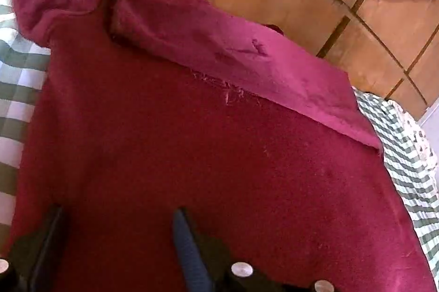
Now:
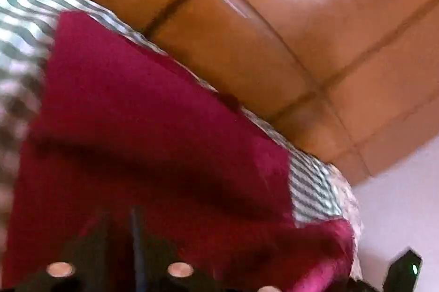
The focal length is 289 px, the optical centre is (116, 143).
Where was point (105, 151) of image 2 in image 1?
[137, 54]
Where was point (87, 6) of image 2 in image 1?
out of view
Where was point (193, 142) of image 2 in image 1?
[240, 49]
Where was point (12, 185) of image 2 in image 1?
[25, 97]
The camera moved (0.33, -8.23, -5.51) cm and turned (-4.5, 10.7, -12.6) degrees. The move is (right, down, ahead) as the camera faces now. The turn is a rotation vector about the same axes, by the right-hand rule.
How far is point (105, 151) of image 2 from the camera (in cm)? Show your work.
Match in image 1: (137, 54)
Lens distortion: small
With the camera's turn undone = (137, 54) rotated by (4.5, -10.7, 12.6) degrees = (105, 30)
Disparity in y = 30 − 151 = -121 px
Pixels from centre = 30 − 143 = -113 px
Depth = (focal length × move down − pixels from centre × move ahead) ÷ disparity = (289 × (-8.23) − (-113) × (-5.51)) ÷ (-121) = (-2378.47 − 622.63) ÷ (-121) = -3001.1 ÷ (-121) = 24.8 cm
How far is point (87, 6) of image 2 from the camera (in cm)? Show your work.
Match in image 1: out of view, so can't triangulate
Estimated depth ≈ 37.7 cm
